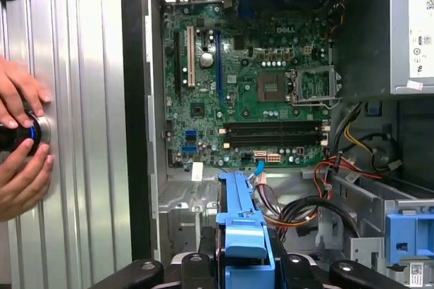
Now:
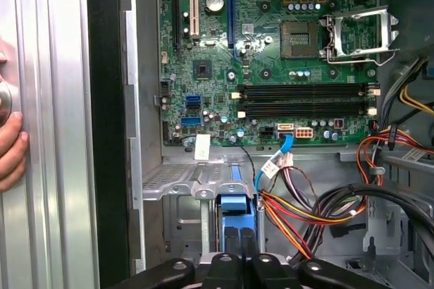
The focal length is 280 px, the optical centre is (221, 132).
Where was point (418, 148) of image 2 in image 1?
[355, 171]
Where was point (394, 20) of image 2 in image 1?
[338, 77]
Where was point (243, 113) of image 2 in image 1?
[228, 144]
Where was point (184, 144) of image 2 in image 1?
[184, 166]
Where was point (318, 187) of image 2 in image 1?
[285, 198]
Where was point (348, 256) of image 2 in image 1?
[309, 251]
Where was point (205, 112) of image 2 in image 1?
[199, 143]
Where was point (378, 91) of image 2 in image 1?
[328, 127]
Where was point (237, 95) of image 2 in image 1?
[223, 131]
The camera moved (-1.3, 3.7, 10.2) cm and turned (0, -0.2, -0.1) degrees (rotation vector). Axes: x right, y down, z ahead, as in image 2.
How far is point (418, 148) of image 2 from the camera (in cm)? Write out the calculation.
Match in image 1: (355, 171)
Lens distortion: small
Corrected for the turn = (355, 171) rotated by (0, 0.2, 0.1) degrees = (356, 171)
Shift in x = 356 - 418 = -62 px
Pixels from centre = 356 - 221 = 135 px
Depth = (focal length · move right - pixels from centre · move ahead) / shift = (280 · (-1.3) - 135 · 10.2) / (-62) = (-364 - 1377) / (-62) = -1741 / (-62) = 28.1 cm
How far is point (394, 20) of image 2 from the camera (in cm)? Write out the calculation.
Match in image 1: (338, 77)
Lens distortion: small
Corrected for the turn = (338, 77) rotated by (0, 0.2, 0.1) degrees = (339, 77)
Shift in y = 77 - 20 = 57 px
Pixels from centre = 77 - 132 = -55 px
Depth = (focal length · move down - pixels from centre · move ahead) / shift = (280 · 3.7 - (-55) · 10.2) / 57 = (1036 - (-561)) / 57 = 1597 / 57 = 28.0 cm
